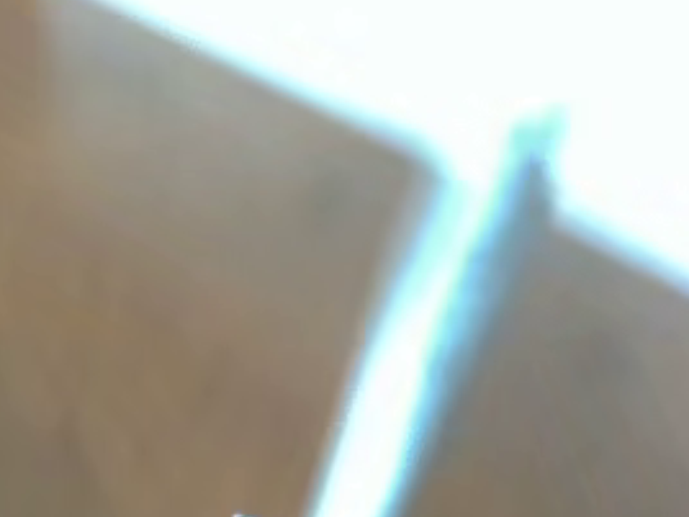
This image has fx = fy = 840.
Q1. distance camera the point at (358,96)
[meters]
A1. The depth is 0.595 meters.

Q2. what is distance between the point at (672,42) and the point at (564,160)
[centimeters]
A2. Close to 9.6 centimeters.

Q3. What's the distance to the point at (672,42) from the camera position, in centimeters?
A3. I'd say 48.5 centimeters.

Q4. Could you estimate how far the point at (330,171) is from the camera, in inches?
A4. About 20.7 inches from the camera.

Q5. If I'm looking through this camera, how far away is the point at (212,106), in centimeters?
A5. Somewhere near 57.3 centimeters.

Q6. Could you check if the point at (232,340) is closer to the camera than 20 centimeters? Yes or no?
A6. No.

